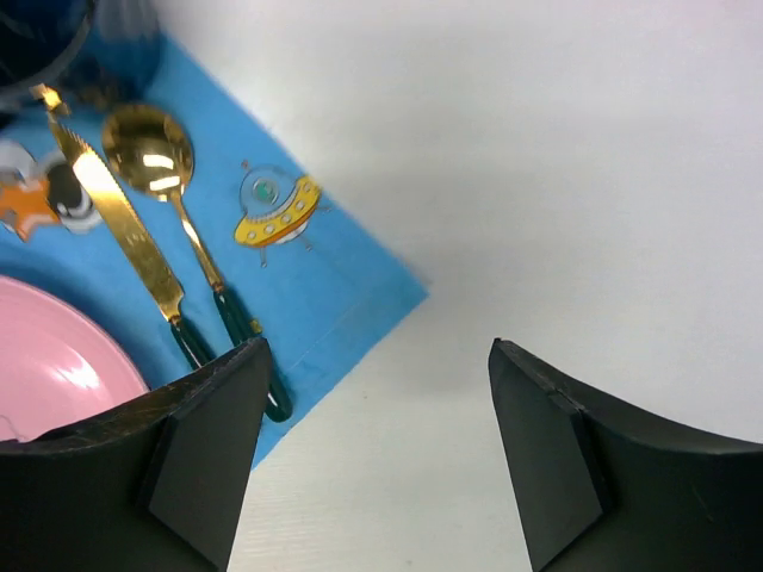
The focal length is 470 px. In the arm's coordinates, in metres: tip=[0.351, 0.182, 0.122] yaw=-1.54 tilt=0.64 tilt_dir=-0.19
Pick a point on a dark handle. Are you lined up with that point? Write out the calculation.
Dark handle: at (240, 327)
Spot straight below the gripper: (345, 271)
Error right in the image ~ -0.060 m
Error up in the image ~ -0.028 m
Image right, in the arm's axes = (cos(yaw), sin(yaw)) = (cos(-1.54), sin(-1.54)) = (0.031, -1.000)
Image up, in the arm's axes = (-sin(yaw), cos(yaw)) = (1.000, 0.031)
Move = error right * image right + error up * image up = -0.060 * (0.031, -1.000) + (-0.028) * (1.000, 0.031) = (-0.030, 0.059) m
Target = tip + move = (0.351, 0.182) + (-0.030, 0.059) = (0.321, 0.241) m
Distance to move = sqrt((-0.030)**2 + 0.059**2) = 0.066 m
Lined up (within 0.02 m)? 0.066 >= 0.02, so no
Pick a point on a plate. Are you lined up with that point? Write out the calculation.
Plate: at (64, 372)
Spot straight below the gripper: (345, 271)
Error right in the image ~ -0.153 m
Error up in the image ~ -0.048 m
Image right, in the arm's axes = (cos(yaw), sin(yaw)) = (cos(-1.54), sin(-1.54)) = (0.031, -1.000)
Image up, in the arm's axes = (-sin(yaw), cos(yaw)) = (1.000, 0.031)
Move = error right * image right + error up * image up = -0.153 * (0.031, -1.000) + (-0.048) * (1.000, 0.031) = (-0.053, 0.152) m
Target = tip + move = (0.351, 0.182) + (-0.053, 0.152) = (0.298, 0.334) m
Distance to move = sqrt((-0.053)**2 + 0.152**2) = 0.161 m
Lined up (within 0.02 m)? 0.161 >= 0.02, so no
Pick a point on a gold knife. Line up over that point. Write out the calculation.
Gold knife: at (93, 175)
Spot straight below the gripper: (345, 271)
Error right in the image ~ -0.126 m
Error up in the image ~ 0.055 m
Image right, in the arm's axes = (cos(yaw), sin(yaw)) = (cos(-1.54), sin(-1.54)) = (0.031, -1.000)
Image up, in the arm's axes = (-sin(yaw), cos(yaw)) = (1.000, 0.031)
Move = error right * image right + error up * image up = -0.126 * (0.031, -1.000) + 0.055 * (1.000, 0.031) = (0.051, 0.128) m
Target = tip + move = (0.351, 0.182) + (0.051, 0.128) = (0.402, 0.310) m
Distance to move = sqrt(0.051**2 + 0.128**2) = 0.138 m
Lined up before moving (within 0.02 m)? 0.138 >= 0.02, so no
